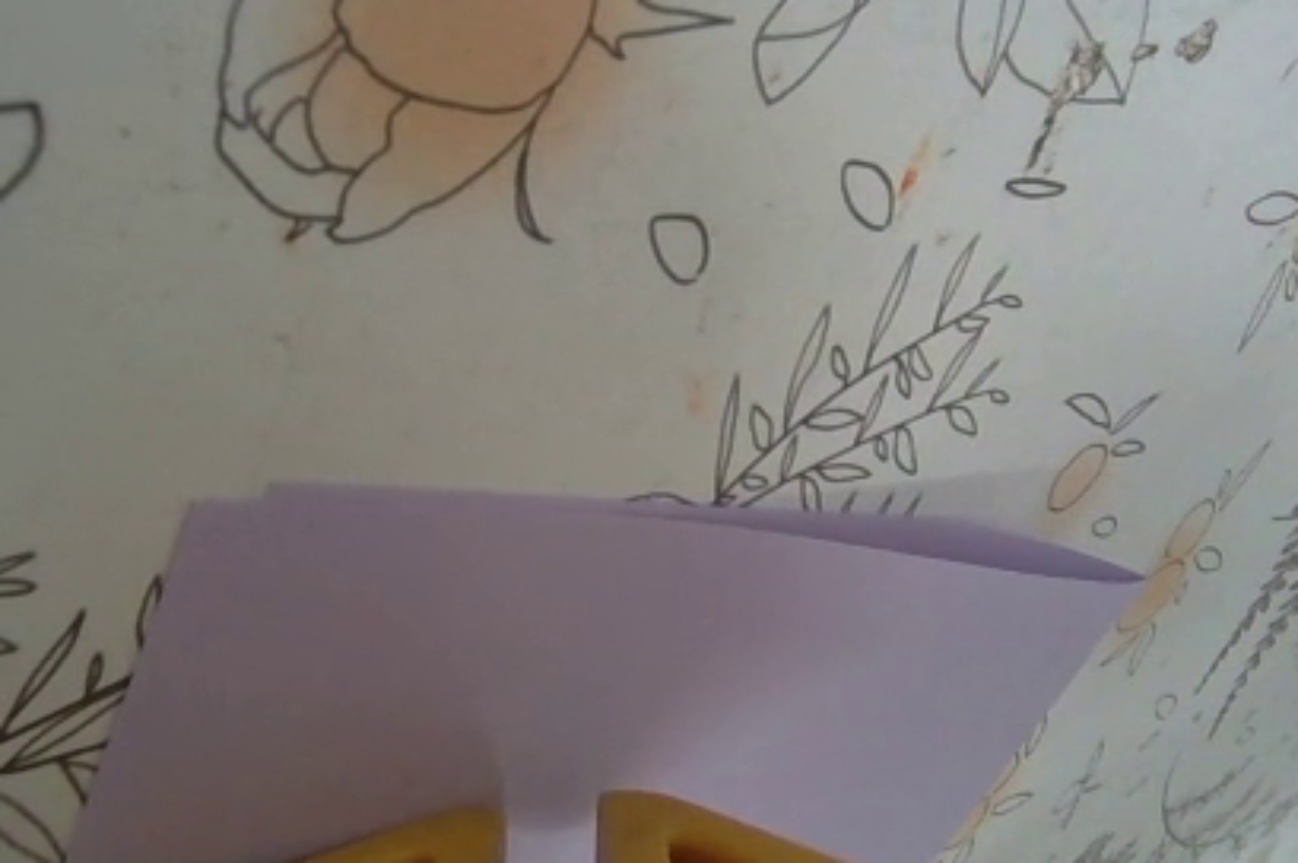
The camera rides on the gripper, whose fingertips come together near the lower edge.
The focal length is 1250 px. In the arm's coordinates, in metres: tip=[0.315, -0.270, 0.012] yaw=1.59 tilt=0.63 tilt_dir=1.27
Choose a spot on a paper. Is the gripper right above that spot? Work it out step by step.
Paper: pixel (369, 661)
Where the gripper would land: (531, 838)
Error right in the picture ≈ -0.010 m
Error up in the picture ≈ 0.026 m
Picture right, in the arm's axes = (cos(yaw), sin(yaw)) = (cos(1.59), sin(1.59)) = (-0.019, 1.000)
Picture up, in the arm's axes = (-sin(yaw), cos(yaw)) = (-1.000, -0.019)
Move = error right × picture right + error up × picture up = -0.010 × (-0.019, 1.000) + 0.026 × (-1.000, -0.019) = (-0.026, -0.010) m
Target = tip + move = (0.315, -0.270) + (-0.026, -0.010) = (0.289, -0.280) m
Length of the move = √((-0.026)² + (-0.010)²) = 0.028 m
Lined up (within 0.02 m)? 0.028 ≥ 0.02, so no
